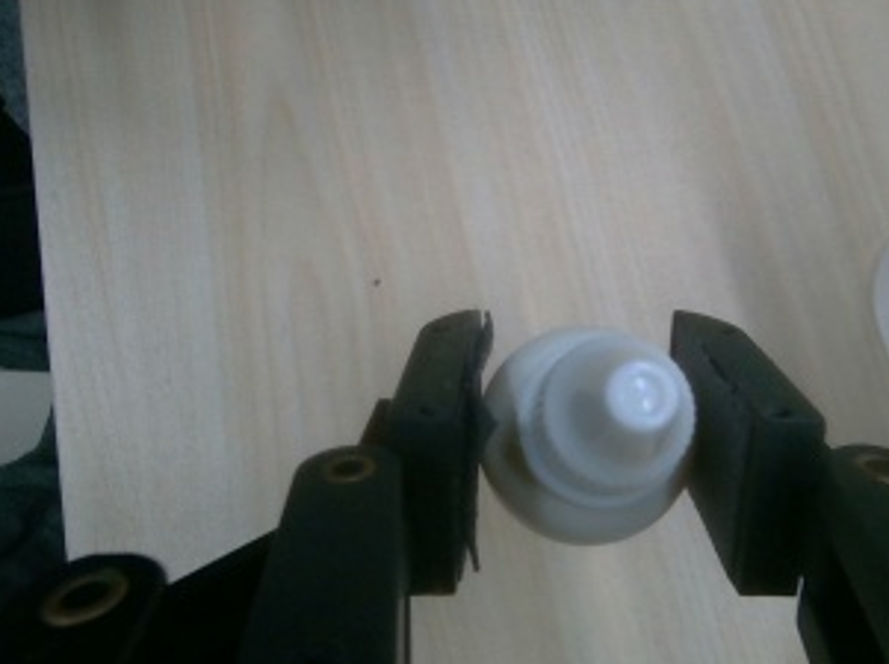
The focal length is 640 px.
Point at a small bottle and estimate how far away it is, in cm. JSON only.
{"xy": [589, 393], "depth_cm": 7.6}
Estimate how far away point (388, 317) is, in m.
0.17
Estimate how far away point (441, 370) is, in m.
0.08
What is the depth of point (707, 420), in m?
0.08
